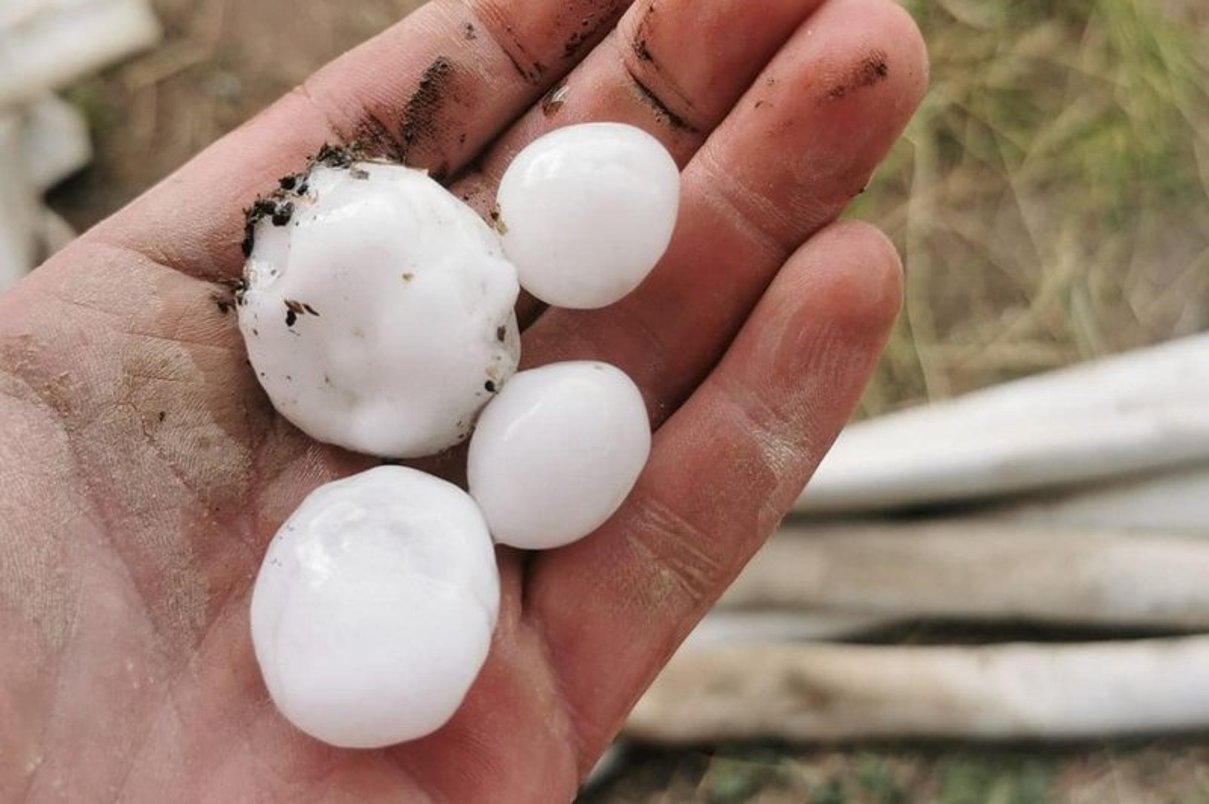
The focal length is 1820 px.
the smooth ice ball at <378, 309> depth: 19 centimeters
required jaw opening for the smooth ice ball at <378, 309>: 3 centimeters
